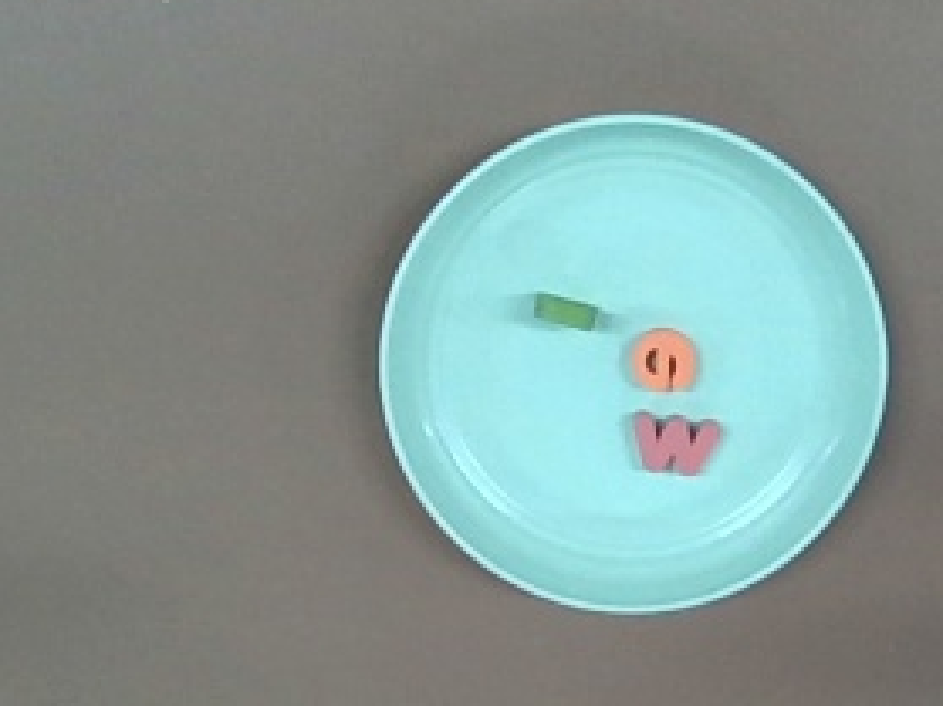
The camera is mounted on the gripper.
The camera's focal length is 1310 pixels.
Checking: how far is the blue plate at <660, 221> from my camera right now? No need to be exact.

roughly 51 cm

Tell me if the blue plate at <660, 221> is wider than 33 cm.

nope

